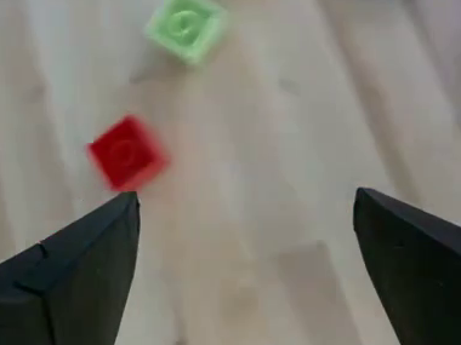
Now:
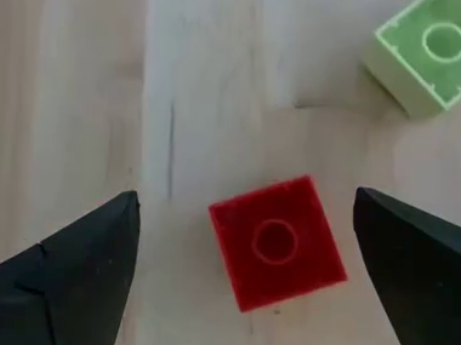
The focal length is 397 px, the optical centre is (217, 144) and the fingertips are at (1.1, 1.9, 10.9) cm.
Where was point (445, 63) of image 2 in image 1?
[186, 32]
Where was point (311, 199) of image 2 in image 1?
[134, 126]
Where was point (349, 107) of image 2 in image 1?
[159, 74]
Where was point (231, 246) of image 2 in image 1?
[103, 162]
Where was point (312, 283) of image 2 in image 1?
[145, 165]
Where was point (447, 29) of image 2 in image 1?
[185, 14]
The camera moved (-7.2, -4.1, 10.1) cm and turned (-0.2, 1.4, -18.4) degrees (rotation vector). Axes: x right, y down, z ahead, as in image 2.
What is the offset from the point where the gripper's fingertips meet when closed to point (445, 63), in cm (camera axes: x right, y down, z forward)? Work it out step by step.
In image 1: (186, 32)
Lens distortion: small
Without the rotation = (186, 32) rotated by (0.2, -1.4, 18.4) degrees = (214, 25)
Parallax in x = 214 - 445 = -231 px
Pixels from centre = 214 - 217 = -3 px
Depth = (focal length * move right - pixels from centre * move ahead) / parallax = (397 * (-7.2) - (-3) * 10.1) / (-231) = (-2858.4 - (-30.3)) / (-231) = -2828.1 / (-231) = 12.2 cm
Right of the camera = (x - centre x) * depth / focal length = (445 - 217) * 12.2 / 397 = 7.0 cm
Down from the camera = (y - centre y) * depth / focal length = (63 - 144) * 12.2 / 397 = -2.5 cm
From the fingertips = (right, down, depth) - fingertips = (7.0, -2.5, 12.2) - (1.1, 1.9, 10.9) = (5.9, -4.4, 1.3) cm
Between the fingers? no
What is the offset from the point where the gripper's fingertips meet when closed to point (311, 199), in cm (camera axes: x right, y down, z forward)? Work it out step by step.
In image 1: (134, 126)
Lens distortion: small
Without the rotation = (134, 126) rotated by (0.2, -1.4, 18.4) degrees = (134, 98)
Parallax in x = 134 - 311 = -177 px
Pixels from centre = 134 - 217 = -83 px
Depth = (focal length * move right - pixels from centre * move ahead) / parallax = (397 * (-7.2) - (-83) * 10.1) / (-177) = (-2858.4 - (-838.3)) / (-177) = -2020.1 / (-177) = 11.4 cm
Right of the camera = (x - centre x) * depth / focal length = (311 - 217) * 11.4 / 397 = 2.7 cm
Down from the camera = (y - centre y) * depth / focal length = (199 - 144) * 11.4 / 397 = 1.6 cm
From the fingertips = (right, down, depth) - fingertips = (2.7, 1.6, 11.4) - (1.1, 1.9, 10.9) = (1.6, -0.3, 0.5) cm
Between the fingers? maybe
